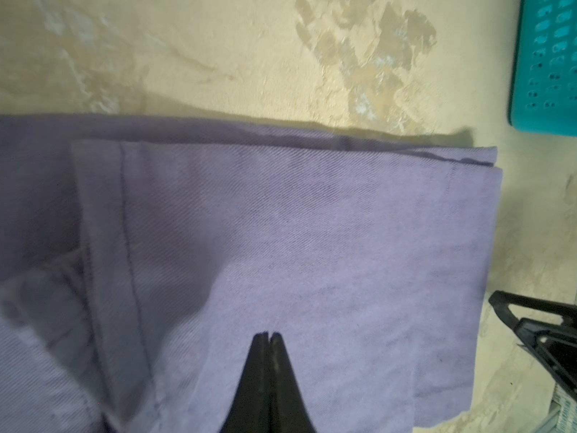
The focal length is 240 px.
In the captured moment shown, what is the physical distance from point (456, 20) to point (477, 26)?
0.03 meters

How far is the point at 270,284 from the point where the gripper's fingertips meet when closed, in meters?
0.04

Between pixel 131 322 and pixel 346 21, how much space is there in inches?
7.61

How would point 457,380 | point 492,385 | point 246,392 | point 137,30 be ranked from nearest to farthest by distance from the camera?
1. point 246,392
2. point 137,30
3. point 457,380
4. point 492,385

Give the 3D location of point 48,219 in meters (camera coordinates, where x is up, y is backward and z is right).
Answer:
(-0.001, -0.093, -0.100)

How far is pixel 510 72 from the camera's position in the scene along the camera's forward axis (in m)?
0.24

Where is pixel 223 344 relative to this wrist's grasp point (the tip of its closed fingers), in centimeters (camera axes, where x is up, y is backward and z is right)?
(-1.7, -3.5, -2.9)

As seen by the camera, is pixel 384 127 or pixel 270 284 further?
pixel 384 127

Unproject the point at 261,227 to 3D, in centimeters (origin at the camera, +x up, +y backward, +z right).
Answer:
(-0.5, -12.8, -1.5)

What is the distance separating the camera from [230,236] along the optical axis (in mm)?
121

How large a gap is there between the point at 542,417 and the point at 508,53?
0.62 metres

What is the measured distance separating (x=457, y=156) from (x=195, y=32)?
0.681 ft

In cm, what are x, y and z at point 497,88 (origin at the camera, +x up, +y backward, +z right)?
(11.0, -23.4, 19.1)

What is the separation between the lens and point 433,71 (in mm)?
191

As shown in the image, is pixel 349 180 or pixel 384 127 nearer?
pixel 349 180

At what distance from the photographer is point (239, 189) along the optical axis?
4.70 inches

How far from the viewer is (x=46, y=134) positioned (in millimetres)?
91

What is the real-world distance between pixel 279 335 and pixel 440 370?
22.2 cm

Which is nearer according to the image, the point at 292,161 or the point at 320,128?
the point at 292,161

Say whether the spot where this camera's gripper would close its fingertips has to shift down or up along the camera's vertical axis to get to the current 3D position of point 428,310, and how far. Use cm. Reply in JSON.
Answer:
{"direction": "down", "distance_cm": 2.4}

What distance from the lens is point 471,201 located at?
0.701 feet

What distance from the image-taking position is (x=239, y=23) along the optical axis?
120 mm

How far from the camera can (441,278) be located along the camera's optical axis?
0.692 feet

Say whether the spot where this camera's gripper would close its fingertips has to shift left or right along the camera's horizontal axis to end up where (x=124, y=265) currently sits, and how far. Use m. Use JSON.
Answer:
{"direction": "left", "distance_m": 0.063}

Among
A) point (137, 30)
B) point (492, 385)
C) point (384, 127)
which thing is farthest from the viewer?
point (492, 385)

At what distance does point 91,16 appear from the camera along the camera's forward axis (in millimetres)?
93

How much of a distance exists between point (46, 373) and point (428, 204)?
0.778 feet
